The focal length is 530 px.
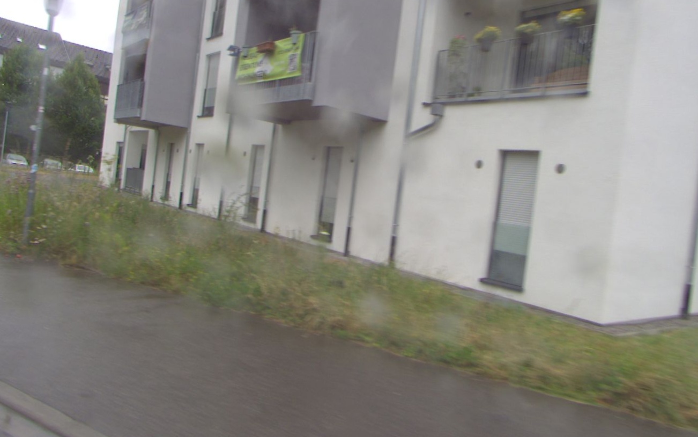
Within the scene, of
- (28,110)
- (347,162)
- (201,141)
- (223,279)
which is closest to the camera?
(223,279)

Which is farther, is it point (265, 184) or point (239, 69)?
point (265, 184)

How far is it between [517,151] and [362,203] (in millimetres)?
4188

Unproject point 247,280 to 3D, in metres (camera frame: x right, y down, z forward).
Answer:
(-1.44, 0.83, 7.48)

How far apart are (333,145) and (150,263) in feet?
22.9

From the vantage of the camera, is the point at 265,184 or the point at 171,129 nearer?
the point at 265,184

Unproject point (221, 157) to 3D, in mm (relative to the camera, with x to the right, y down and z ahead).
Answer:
(-4545, -2118, 18772)

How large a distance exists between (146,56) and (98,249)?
57.4 feet

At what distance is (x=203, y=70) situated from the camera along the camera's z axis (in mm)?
20526

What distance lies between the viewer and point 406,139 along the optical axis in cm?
1145

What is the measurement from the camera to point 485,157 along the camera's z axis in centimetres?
997

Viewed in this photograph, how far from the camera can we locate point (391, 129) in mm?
11991

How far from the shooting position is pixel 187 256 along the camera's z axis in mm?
8125

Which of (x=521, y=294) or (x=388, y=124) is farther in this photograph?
(x=388, y=124)

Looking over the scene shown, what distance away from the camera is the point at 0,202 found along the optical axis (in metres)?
9.50

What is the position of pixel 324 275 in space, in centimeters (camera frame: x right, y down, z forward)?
(-36, 77, 751)

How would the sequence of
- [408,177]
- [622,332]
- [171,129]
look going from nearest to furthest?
[622,332] < [408,177] < [171,129]

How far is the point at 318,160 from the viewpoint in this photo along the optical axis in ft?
46.3

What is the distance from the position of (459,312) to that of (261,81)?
7897 mm

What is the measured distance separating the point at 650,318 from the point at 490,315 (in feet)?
12.7

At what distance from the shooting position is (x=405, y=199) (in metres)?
11.5

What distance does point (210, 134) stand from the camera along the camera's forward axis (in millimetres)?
19630

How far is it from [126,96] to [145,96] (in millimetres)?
2026
